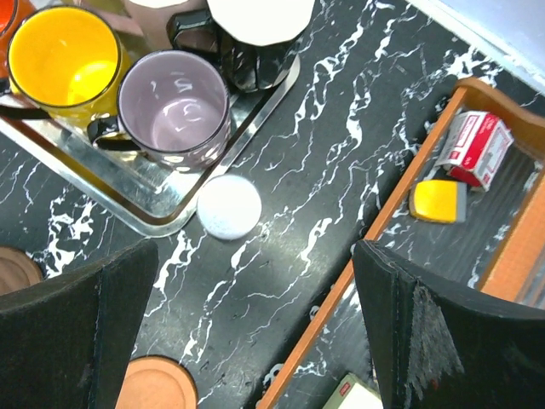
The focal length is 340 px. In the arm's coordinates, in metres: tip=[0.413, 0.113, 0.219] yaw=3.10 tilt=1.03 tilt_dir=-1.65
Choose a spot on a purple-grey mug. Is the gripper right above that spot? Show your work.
Purple-grey mug: at (173, 117)
Where the gripper would land: (248, 253)
Gap right in the image ≈ -0.080 m
Gap up in the image ≈ 0.139 m
Image right, in the arm's axes = (cos(yaw), sin(yaw)) = (cos(3.10), sin(3.10)) = (-0.999, 0.042)
Image up, in the arm's axes = (-sin(yaw), cos(yaw)) = (-0.042, -0.999)
Move = gap right · image right + gap up · image up = -0.080 · (-0.999, 0.042) + 0.139 · (-0.042, -0.999) = (0.074, -0.142) m
Target = tip + move = (0.413, 0.113) + (0.074, -0.142) = (0.487, -0.029) m
Distance to move = √(0.074² + (-0.142)²) = 0.160 m
Lined up (within 0.02 m)? 0.160 ≥ 0.02, so no
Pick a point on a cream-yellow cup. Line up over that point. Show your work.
Cream-yellow cup: at (69, 61)
Where the gripper would land: (248, 253)
Gap right in the image ≈ -0.174 m
Gap up in the image ≈ 0.180 m
Image right, in the arm's axes = (cos(yaw), sin(yaw)) = (cos(3.10), sin(3.10)) = (-0.999, 0.042)
Image up, in the arm's axes = (-sin(yaw), cos(yaw)) = (-0.042, -0.999)
Move = gap right · image right + gap up · image up = -0.174 · (-0.999, 0.042) + 0.180 · (-0.042, -0.999) = (0.166, -0.187) m
Target = tip + move = (0.413, 0.113) + (0.166, -0.187) = (0.579, -0.074) m
Distance to move = √(0.166² + (-0.187)²) = 0.250 m
Already lined up (within 0.02 m)? 0.250 ≥ 0.02, so no
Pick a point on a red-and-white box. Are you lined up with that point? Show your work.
Red-and-white box: at (479, 140)
Where the gripper would land: (248, 253)
Gap right in the image ≈ 0.237 m
Gap up in the image ≈ 0.114 m
Image right, in the arm's axes = (cos(yaw), sin(yaw)) = (cos(3.10), sin(3.10)) = (-0.999, 0.042)
Image up, in the arm's axes = (-sin(yaw), cos(yaw)) = (-0.042, -0.999)
Move = gap right · image right + gap up · image up = 0.237 · (-0.999, 0.042) + 0.114 · (-0.042, -0.999) = (-0.242, -0.104) m
Target = tip + move = (0.413, 0.113) + (-0.242, -0.104) = (0.171, 0.009) m
Distance to move = √((-0.242)² + (-0.104)²) = 0.263 m
Lined up (within 0.02 m)? 0.263 ≥ 0.02, so no
